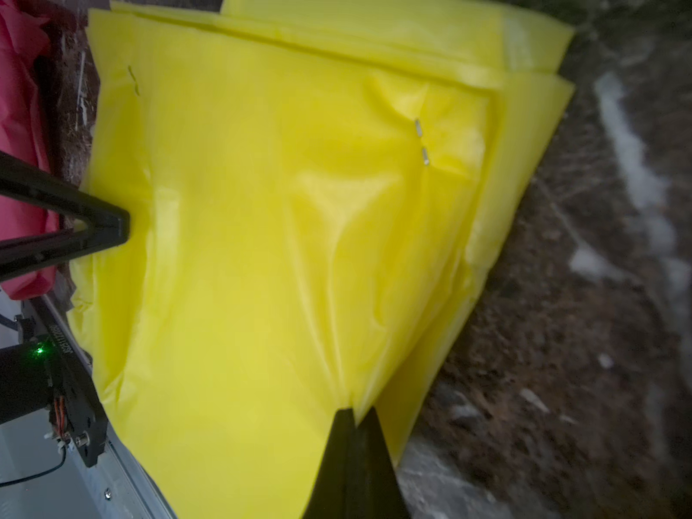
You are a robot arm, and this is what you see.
Query: What depth would a depth sensor at the camera report for the raincoat @ x=272, y=247? Tell me briefly.
Result: 111 mm, roughly.
Query: Report the depth value at the surface at x=245, y=22. Tell me briefly.
Result: Its depth is about 106 mm.
Query: Is it the case that the surface at x=266, y=370 is closer to the camera than the surface at x=646, y=428? Write 1 for yes and 0 for no.
Result: 0
